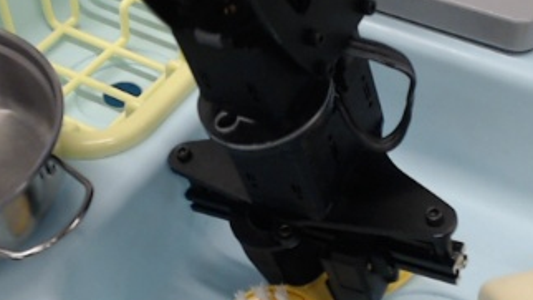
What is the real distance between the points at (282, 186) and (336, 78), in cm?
3.7
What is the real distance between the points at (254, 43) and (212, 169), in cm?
9.0
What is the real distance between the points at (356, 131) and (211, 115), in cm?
5.3
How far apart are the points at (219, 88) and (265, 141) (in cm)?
2.0
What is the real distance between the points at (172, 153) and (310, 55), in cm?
9.8
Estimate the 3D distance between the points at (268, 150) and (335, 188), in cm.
4.1
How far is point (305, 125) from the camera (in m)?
0.28
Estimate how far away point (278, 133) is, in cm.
27.7
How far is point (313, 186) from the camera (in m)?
0.30
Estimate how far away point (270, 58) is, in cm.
26.0
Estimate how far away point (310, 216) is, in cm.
31.1
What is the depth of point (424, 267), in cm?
31.6
